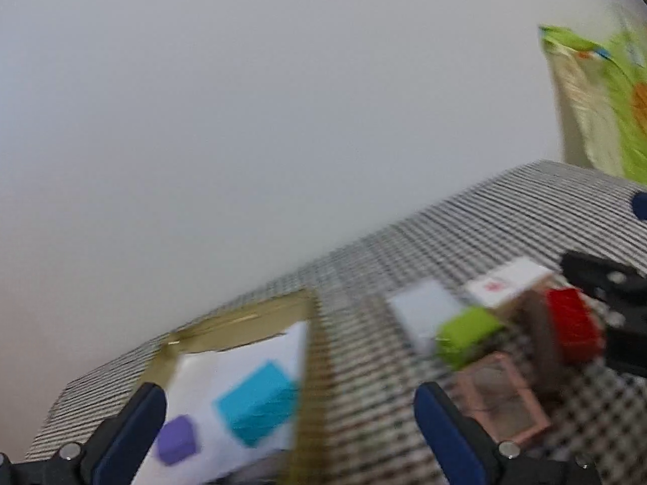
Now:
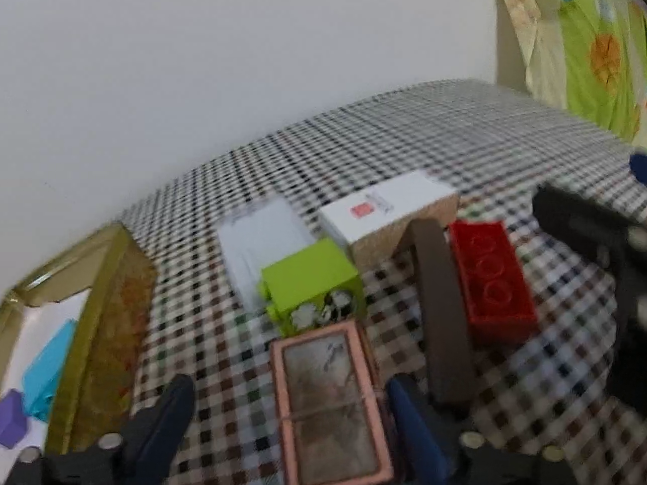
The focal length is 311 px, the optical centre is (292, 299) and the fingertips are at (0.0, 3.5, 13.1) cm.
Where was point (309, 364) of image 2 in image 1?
[485, 379]
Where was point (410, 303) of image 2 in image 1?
[527, 344]
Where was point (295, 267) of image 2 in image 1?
[464, 323]
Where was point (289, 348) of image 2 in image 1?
[472, 371]
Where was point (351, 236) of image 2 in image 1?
[492, 303]
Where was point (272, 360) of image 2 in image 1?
[455, 381]
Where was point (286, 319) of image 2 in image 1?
[458, 357]
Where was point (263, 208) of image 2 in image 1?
[423, 286]
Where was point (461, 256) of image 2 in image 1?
[556, 311]
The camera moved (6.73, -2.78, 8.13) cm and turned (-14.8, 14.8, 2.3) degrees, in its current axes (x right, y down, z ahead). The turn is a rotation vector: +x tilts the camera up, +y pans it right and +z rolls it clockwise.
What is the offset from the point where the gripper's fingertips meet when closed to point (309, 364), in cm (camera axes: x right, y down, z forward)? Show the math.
Match in image 1: (485, 379)
Lens distortion: too large to triangulate
Estimated depth ≈ 12.6 cm
Right of the camera = (x - centre x) × depth / focal length = (309 - 292) × 12.6 / 311 = 0.7 cm
Down from the camera = (y - centre y) × depth / focal length = (364 - 299) × 12.6 / 311 = 2.6 cm
From the fingertips = (right, down, depth) - fingertips = (0.7, 2.6, 12.6) - (0.0, 3.5, 13.1) = (0.7, -0.9, -0.5) cm
Between the fingers? yes
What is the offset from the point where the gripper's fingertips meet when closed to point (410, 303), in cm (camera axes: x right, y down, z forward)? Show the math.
Match in image 1: (527, 344)
Lens distortion: too large to triangulate
Estimated depth ≈ 14.7 cm
Right of the camera ≈ 5.9 cm
Down from the camera ≈ 0.2 cm
From the fingertips = (right, down, depth) - fingertips = (5.9, 0.2, 14.7) - (0.0, 3.5, 13.1) = (5.9, -3.3, 1.6) cm
Between the fingers? no
